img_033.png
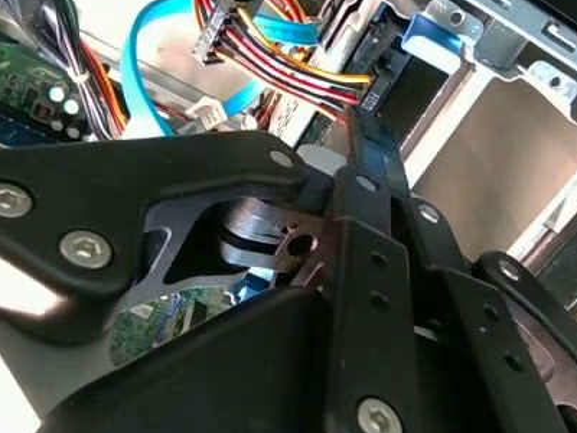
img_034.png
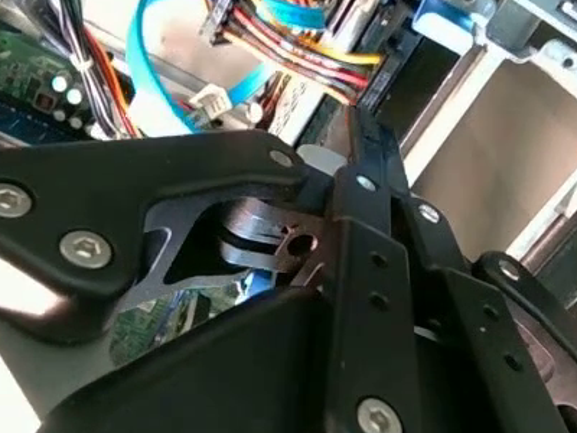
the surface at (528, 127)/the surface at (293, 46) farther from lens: the surface at (528, 127)
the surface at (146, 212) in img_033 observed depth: 3.4 inches
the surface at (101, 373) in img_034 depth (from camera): 2.9 inches
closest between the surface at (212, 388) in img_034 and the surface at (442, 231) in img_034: the surface at (212, 388) in img_034
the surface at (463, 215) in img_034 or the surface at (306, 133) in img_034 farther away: the surface at (463, 215) in img_034
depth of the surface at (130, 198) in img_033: 3.3 inches
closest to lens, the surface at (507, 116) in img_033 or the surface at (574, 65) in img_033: the surface at (574, 65) in img_033
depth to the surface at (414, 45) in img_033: 5.9 inches
